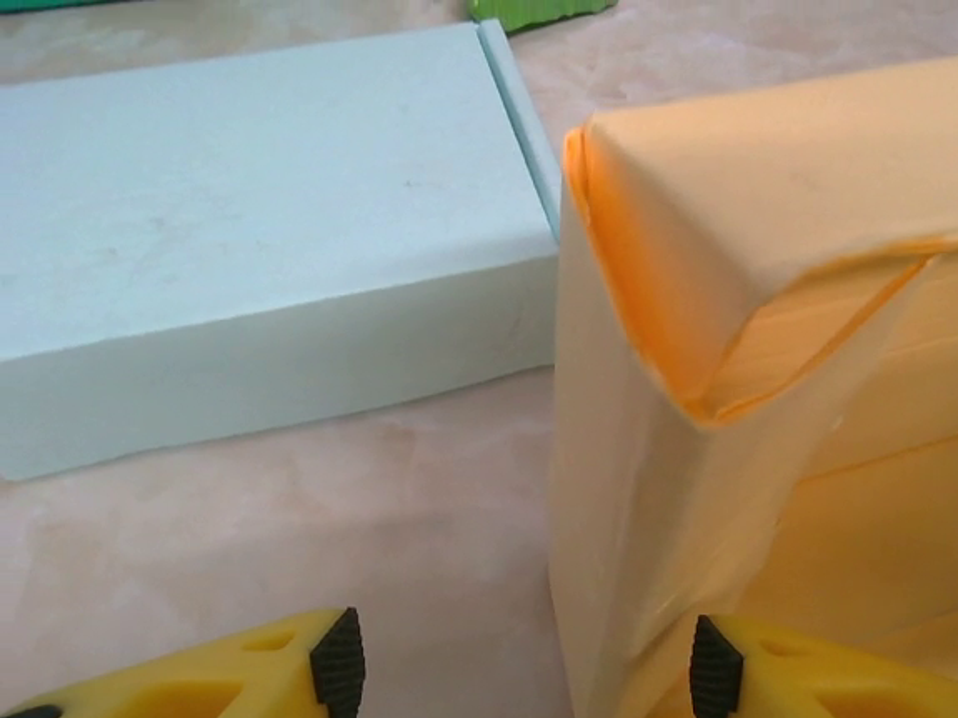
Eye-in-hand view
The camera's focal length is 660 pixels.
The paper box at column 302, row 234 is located 11cm from the end effector's fingertips.
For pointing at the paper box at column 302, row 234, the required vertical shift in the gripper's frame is up.
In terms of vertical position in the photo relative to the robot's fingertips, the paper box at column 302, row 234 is further up.
